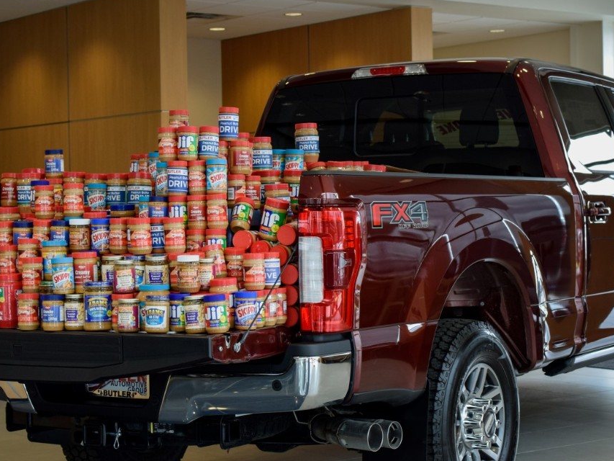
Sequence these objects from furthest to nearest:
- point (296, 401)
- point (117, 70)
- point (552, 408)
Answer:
1. point (117, 70)
2. point (552, 408)
3. point (296, 401)

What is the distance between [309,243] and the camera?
11.1 feet

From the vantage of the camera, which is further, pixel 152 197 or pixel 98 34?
pixel 98 34

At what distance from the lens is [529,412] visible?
6.52m

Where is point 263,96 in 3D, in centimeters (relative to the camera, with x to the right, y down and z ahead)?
(-52, -161, 1327)

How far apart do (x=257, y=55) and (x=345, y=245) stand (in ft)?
33.7

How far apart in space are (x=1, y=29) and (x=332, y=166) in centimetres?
897

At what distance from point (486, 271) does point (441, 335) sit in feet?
1.76

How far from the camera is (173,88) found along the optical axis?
9.58m

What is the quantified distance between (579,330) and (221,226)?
1.87m

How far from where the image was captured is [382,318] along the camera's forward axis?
3561mm

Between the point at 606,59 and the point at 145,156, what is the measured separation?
9.24 m

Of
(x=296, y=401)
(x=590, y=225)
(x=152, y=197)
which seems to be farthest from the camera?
(x=590, y=225)

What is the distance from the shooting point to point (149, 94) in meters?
9.61

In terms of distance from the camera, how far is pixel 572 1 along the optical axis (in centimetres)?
1157

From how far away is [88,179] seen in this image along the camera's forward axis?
399 cm

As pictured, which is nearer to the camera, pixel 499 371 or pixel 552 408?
pixel 499 371

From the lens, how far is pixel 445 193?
12.7 feet

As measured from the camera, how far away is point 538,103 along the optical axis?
4.67 meters

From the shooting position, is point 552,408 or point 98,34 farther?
point 98,34

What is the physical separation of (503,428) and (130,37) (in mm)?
6582

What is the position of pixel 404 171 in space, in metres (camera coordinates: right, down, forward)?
(0.34, -0.21, 3.86)

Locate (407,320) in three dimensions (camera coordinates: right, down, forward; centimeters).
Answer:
(33, 30, 366)
